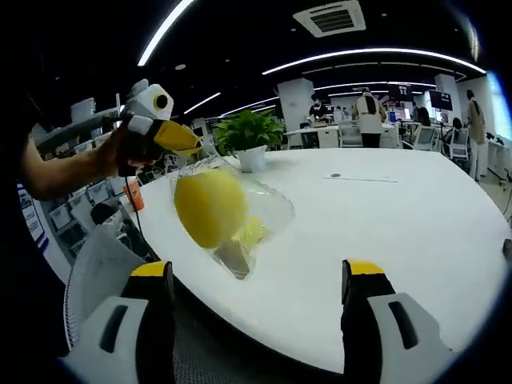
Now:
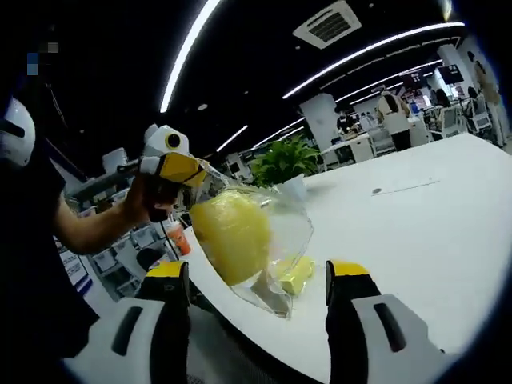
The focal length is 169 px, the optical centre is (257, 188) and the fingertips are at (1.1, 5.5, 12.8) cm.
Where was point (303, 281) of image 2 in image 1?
[256, 244]
